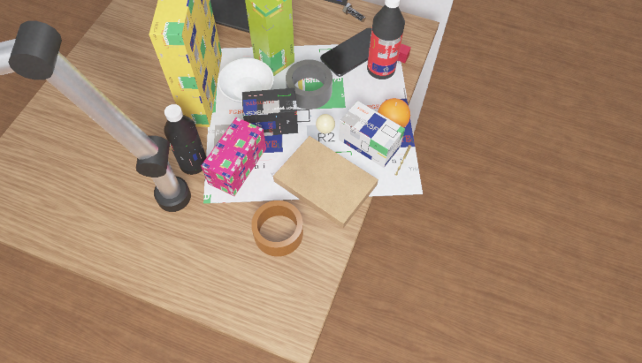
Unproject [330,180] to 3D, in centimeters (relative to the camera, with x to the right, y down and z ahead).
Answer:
(1.9, -0.2, 107.3)

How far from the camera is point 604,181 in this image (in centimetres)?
205.1

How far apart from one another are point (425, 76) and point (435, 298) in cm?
75.5

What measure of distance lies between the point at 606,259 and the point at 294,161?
54.58 inches

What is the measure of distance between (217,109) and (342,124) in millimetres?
298

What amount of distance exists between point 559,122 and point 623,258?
601mm

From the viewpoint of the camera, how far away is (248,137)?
3.474 feet

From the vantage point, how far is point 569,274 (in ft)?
6.140

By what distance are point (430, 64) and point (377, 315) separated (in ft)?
2.779

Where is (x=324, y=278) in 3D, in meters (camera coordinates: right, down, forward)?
(0.006, 0.185, 1.004)

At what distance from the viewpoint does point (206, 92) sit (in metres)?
1.116

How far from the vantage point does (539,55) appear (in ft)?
7.721

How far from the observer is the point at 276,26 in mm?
1108

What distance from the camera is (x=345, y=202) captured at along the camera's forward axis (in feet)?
3.442

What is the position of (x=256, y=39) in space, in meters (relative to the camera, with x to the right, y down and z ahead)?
(-0.142, -0.314, 1.163)

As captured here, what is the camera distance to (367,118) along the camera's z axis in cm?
108.6

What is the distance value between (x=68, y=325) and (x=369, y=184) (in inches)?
49.80

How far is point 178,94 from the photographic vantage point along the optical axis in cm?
106.1
